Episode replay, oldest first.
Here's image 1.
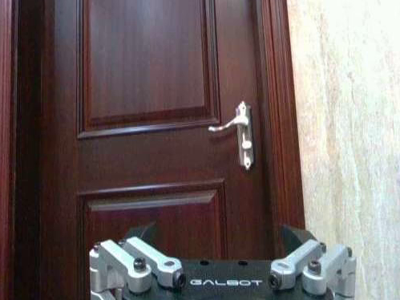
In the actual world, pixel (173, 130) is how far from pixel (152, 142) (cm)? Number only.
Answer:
7.0
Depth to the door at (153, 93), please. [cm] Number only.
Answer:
81.5
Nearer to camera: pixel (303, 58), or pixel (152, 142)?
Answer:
pixel (303, 58)
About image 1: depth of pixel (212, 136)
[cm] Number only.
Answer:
78.5
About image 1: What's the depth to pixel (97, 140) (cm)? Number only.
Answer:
81.8
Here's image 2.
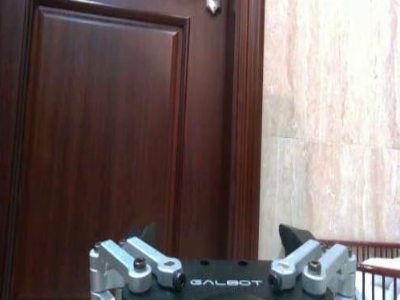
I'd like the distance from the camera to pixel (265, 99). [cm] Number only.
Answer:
69.6
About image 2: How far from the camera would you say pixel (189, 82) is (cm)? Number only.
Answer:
77.5
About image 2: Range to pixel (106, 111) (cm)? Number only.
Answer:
74.1
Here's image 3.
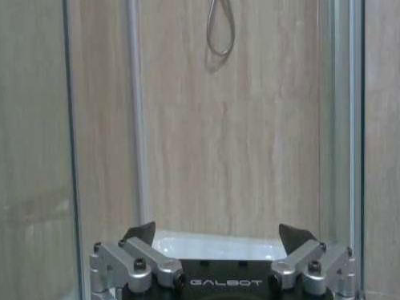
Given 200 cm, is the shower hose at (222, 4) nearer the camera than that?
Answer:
yes
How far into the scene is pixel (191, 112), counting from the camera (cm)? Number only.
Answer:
121.6
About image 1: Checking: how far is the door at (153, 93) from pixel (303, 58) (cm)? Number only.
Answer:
44.2
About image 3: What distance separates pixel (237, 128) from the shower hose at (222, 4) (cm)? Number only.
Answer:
41.8
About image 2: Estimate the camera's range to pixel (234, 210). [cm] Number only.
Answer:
66.7
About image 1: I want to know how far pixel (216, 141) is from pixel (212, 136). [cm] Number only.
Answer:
1.6
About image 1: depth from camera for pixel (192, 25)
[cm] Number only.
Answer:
82.0
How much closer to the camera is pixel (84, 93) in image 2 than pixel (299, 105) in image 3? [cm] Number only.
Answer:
34.7
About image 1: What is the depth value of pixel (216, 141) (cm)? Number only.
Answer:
78.2
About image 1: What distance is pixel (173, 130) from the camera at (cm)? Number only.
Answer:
79.8
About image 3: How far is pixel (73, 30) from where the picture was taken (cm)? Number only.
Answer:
41.1
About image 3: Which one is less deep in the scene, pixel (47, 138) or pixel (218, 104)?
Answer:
pixel (47, 138)
